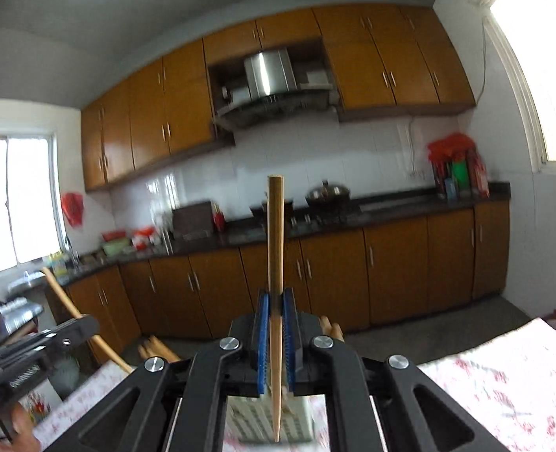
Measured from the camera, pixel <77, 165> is 6 feet away.
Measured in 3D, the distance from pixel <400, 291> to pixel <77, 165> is 10 feet.
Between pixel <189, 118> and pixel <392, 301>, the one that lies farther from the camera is pixel <189, 118>.
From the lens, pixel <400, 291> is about 4 feet away.
